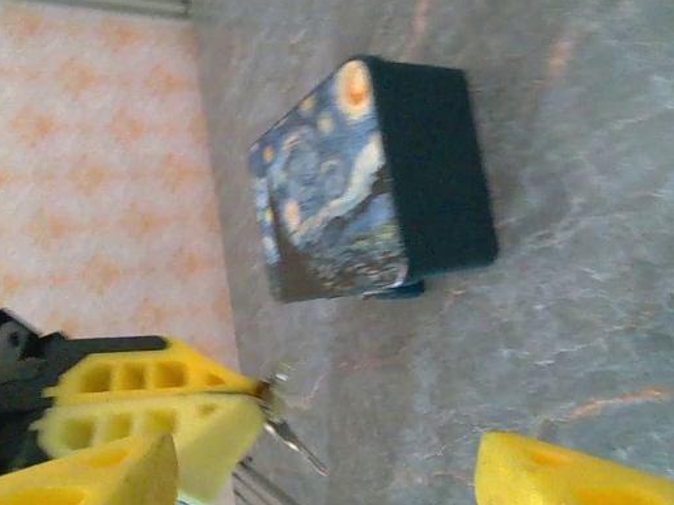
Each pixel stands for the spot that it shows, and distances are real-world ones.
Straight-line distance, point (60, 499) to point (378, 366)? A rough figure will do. It comes to 37 centimeters.
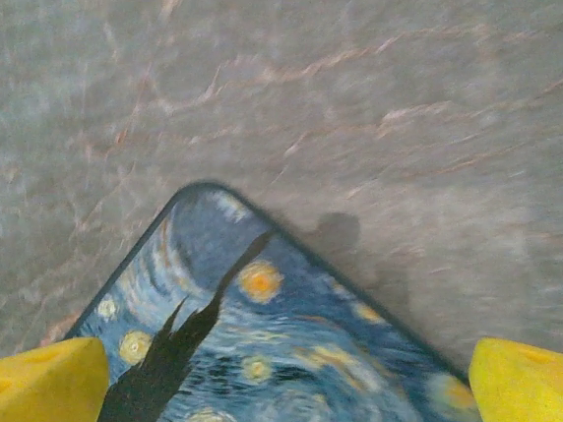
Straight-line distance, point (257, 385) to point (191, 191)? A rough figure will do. It comes to 7 centimeters.
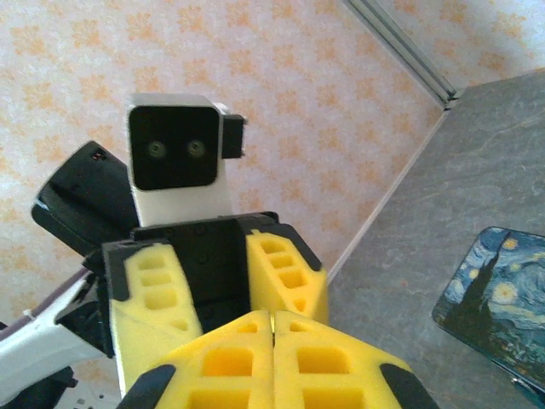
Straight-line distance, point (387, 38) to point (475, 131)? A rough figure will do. It comes to 28 centimeters.
